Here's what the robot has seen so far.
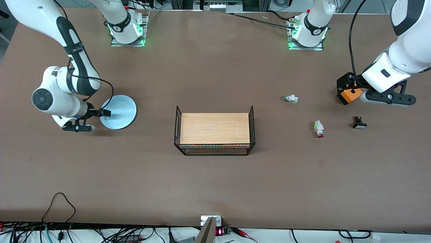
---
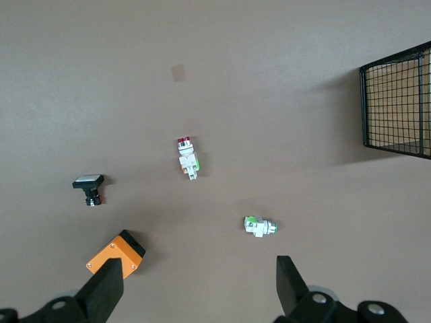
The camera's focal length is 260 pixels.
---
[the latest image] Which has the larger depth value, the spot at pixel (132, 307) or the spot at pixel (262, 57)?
the spot at pixel (132, 307)

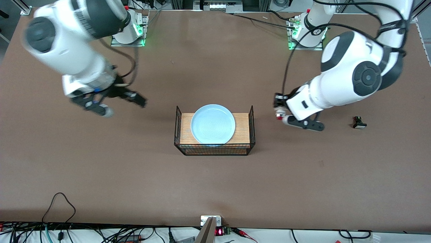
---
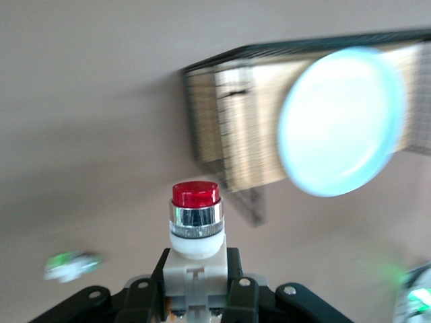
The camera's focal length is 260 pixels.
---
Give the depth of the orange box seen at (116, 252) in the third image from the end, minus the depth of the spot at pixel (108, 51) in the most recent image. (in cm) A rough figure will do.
12cm

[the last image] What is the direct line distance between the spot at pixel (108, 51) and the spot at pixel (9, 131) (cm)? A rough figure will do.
18cm

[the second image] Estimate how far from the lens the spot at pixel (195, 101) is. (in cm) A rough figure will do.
51cm

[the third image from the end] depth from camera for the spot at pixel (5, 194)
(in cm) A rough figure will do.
55cm

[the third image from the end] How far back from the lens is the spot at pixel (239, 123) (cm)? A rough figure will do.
52cm

